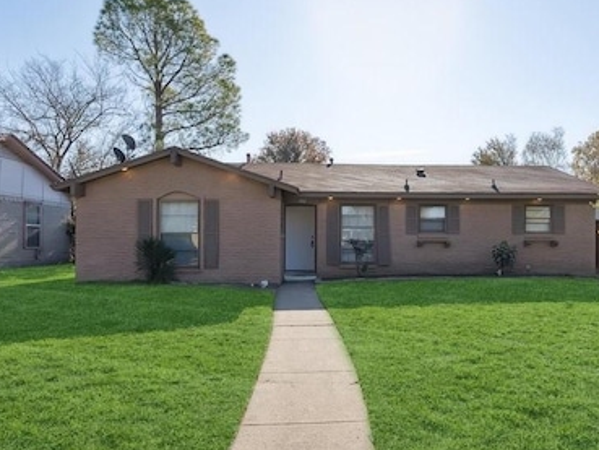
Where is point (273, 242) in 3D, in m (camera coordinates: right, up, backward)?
(-0.63, -0.48, -14.58)

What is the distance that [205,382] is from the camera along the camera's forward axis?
5.69 metres

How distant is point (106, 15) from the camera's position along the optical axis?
28847mm

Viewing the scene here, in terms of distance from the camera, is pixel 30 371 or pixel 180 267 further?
pixel 180 267

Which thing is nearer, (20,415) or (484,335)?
(20,415)

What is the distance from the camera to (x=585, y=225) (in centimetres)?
1589

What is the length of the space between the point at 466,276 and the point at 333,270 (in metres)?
3.74

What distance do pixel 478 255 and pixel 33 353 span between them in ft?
40.3

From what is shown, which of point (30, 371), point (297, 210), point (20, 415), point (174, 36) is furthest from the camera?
point (174, 36)

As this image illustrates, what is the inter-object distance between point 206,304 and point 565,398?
7.15m

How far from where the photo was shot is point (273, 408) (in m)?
4.99

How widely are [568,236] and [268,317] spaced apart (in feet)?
34.8

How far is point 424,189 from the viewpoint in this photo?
16.0 metres

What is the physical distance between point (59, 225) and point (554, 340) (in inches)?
850

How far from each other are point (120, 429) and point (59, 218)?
21472 mm

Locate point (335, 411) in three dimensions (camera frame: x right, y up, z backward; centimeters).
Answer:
(32, -166, -485)

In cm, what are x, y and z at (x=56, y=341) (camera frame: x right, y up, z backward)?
(-313, -153, -753)

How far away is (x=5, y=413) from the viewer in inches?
192

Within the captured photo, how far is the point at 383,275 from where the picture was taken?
15.7 m

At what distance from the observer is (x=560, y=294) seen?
36.4ft

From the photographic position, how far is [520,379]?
538 cm

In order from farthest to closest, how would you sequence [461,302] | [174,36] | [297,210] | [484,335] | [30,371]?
1. [174,36]
2. [297,210]
3. [461,302]
4. [484,335]
5. [30,371]

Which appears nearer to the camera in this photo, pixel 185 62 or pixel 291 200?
pixel 291 200
